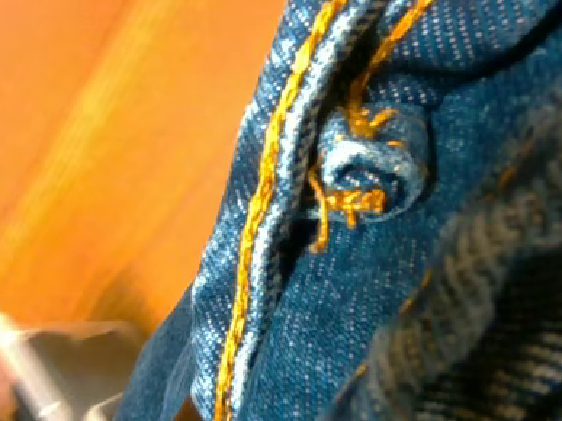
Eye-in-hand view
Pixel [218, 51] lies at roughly 40.0cm from the camera.
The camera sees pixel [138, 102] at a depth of 42.9cm.
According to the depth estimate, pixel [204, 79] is 40.3cm from the camera.
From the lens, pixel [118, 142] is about 43.5cm away.
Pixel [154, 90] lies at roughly 42.3cm from the camera.
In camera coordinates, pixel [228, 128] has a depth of 39.0cm.
